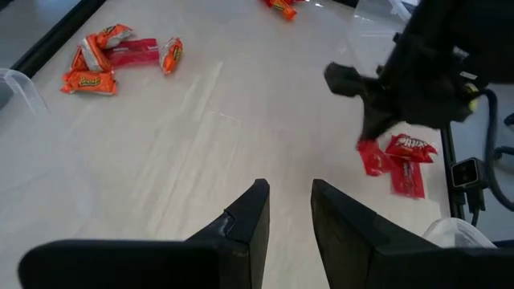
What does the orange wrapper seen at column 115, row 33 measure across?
34 mm
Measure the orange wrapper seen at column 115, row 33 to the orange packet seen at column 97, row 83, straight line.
107 mm
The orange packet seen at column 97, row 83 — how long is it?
74 mm
